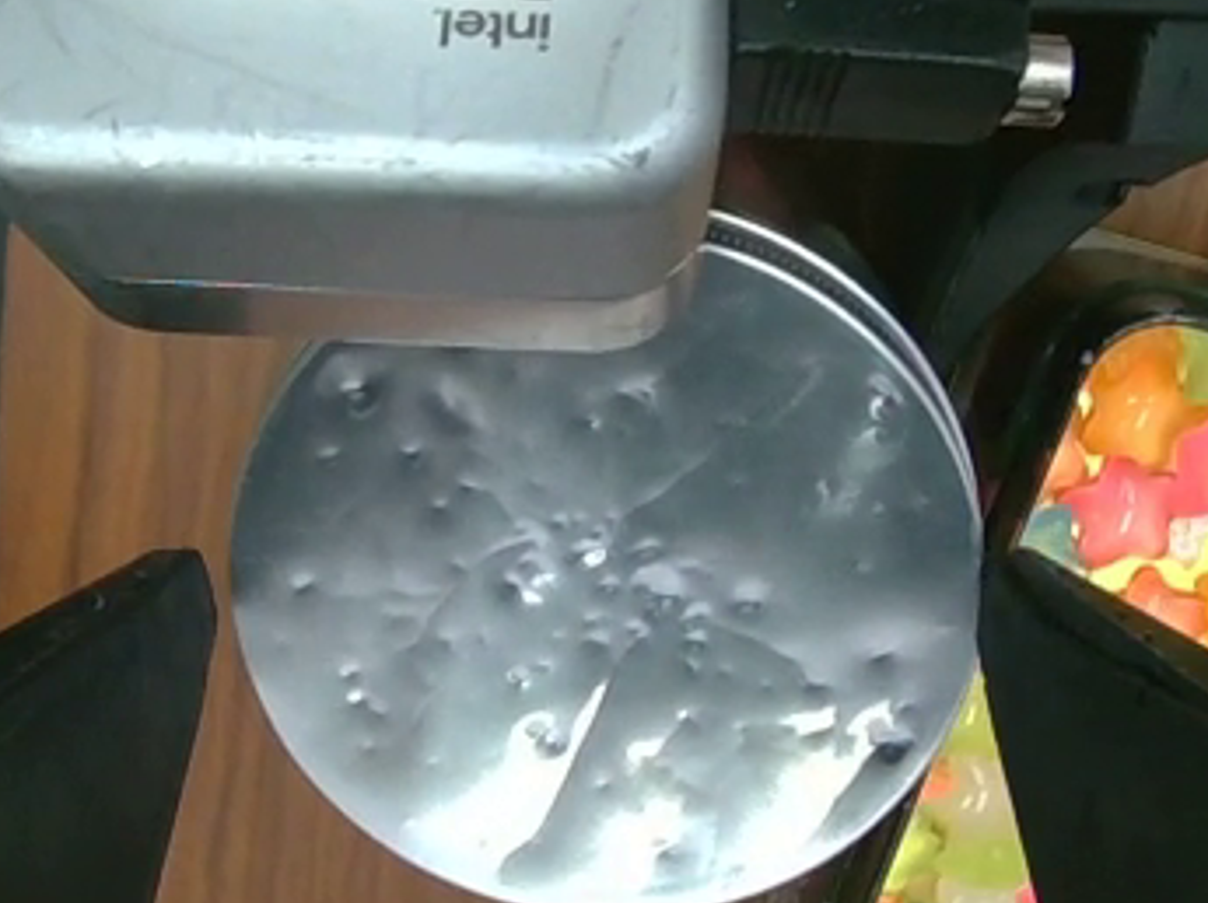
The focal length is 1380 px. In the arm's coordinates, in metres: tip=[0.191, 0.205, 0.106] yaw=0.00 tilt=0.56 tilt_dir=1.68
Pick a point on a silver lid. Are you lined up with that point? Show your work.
Silver lid: pixel (611, 628)
Where the gripper would land: (584, 567)
Offset right in the picture ≈ 0.003 m
Offset up in the picture ≈ -0.007 m
Picture right, in the arm's axes = (cos(yaw), sin(yaw)) = (cos(0.00), sin(0.00)) = (1.000, 0.000)
Picture up, in the arm's axes = (-sin(yaw), cos(yaw)) = (0.000, 1.000)
Move = offset right × picture right + offset up × picture up = 0.003 × (1.000, 0.000) + (-0.007) × (0.000, 1.000) = (0.003, -0.007) m
Target = tip + move = (0.191, 0.205) + (0.003, -0.007) = (0.194, 0.198) m
Distance to move = √(0.003² + (-0.007)²) = 0.008 m
Lined up (within 0.02 m)? 0.008 < 0.02, so yes
